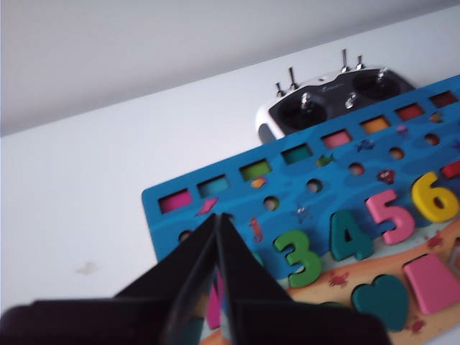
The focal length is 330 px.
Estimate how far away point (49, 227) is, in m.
0.335
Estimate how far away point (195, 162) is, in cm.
37.7
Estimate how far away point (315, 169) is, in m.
0.264
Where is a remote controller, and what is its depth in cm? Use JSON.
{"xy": [326, 100], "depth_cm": 31.9}
